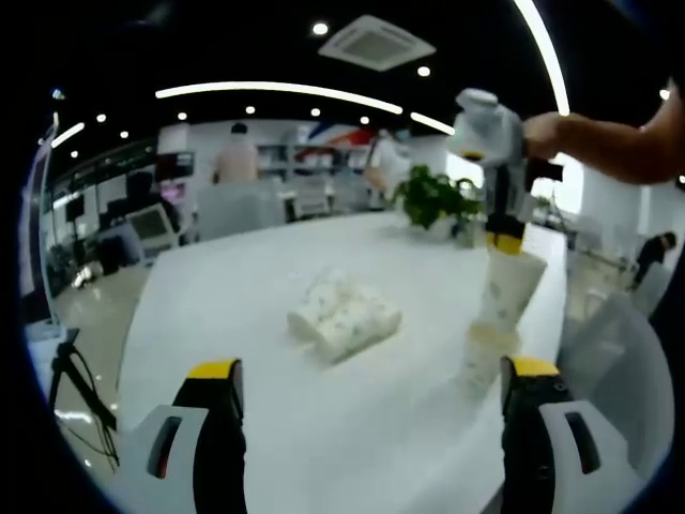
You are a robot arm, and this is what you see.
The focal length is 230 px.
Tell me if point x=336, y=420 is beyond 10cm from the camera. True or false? true
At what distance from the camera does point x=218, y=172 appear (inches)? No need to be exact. The z-distance from the camera to point x=218, y=172 is 69in.
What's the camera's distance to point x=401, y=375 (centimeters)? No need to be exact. Along the camera's viewing axis, point x=401, y=375 is 29cm out.
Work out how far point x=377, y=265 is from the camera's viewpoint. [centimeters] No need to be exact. In this image, the depth of point x=377, y=265 is roughly 67cm.
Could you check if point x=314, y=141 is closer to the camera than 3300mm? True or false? false
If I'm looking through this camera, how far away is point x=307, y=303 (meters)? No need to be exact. The range from the camera to point x=307, y=303 is 0.36m.
